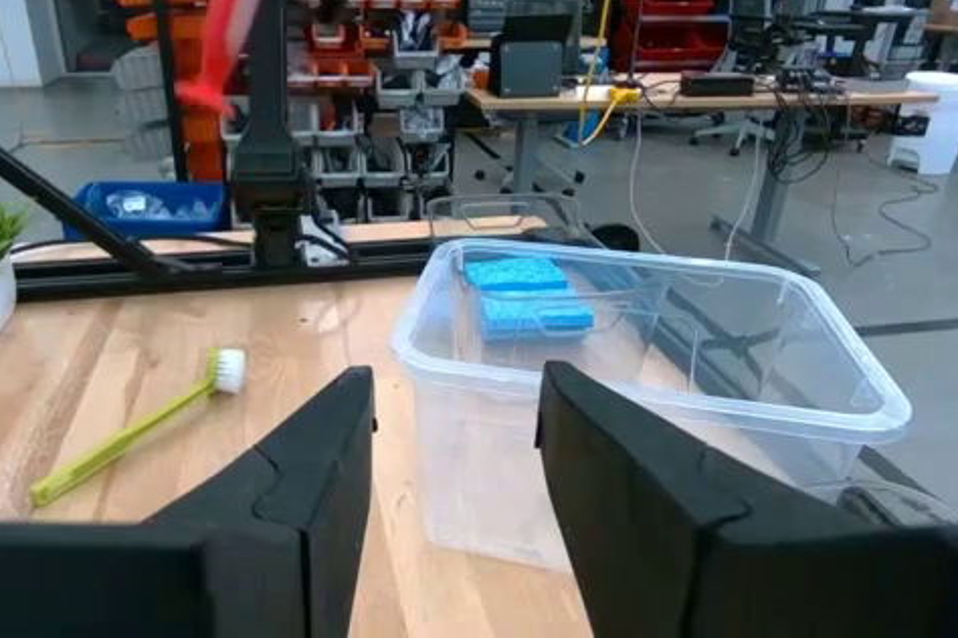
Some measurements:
- What direction, left or right, puts the gripper in line with the blue sponge near 516,273?
- Right, that's it.
- Find the depth of the blue sponge near 516,273. [mm]
- Approximately 498 millimeters.
